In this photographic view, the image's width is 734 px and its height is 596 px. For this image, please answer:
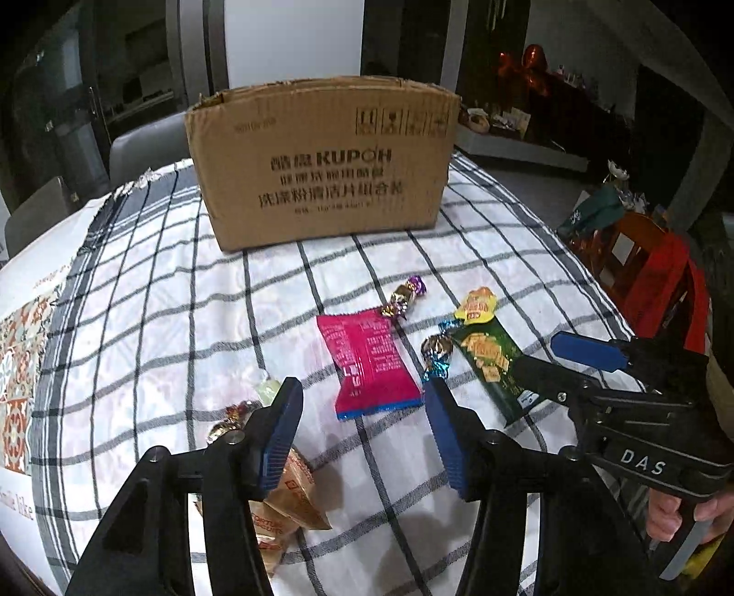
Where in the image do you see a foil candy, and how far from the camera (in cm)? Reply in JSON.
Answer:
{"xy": [229, 417], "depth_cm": 16.2}

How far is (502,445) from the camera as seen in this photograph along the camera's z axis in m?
0.071

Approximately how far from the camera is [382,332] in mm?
193

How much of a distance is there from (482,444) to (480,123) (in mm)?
2360

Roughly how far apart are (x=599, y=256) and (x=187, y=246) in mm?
656

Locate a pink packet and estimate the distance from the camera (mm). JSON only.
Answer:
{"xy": [369, 361], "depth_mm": 178}

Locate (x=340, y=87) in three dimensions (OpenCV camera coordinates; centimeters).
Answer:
(-1.7, -16.6, 16.0)

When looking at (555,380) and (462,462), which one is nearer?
(462,462)

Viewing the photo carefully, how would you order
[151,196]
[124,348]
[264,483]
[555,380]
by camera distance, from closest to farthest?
[264,483], [555,380], [124,348], [151,196]

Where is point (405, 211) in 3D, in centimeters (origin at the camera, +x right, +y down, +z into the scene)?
(4.2, -10.2, 27.0)

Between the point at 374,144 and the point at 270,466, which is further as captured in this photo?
the point at 374,144

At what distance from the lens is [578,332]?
0.743 feet

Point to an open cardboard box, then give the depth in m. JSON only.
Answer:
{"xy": [320, 165], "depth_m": 0.212}

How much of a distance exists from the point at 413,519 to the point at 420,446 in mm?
50

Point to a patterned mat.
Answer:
(18,366)

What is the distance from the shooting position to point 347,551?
0.403ft

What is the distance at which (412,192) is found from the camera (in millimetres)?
254

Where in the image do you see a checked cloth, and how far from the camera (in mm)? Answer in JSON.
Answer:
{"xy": [183, 284], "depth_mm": 239}

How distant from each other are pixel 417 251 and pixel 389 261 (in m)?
0.035

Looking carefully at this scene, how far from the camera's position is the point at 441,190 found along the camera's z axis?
257 mm

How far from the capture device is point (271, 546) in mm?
102

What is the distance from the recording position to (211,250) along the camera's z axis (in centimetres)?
26.9
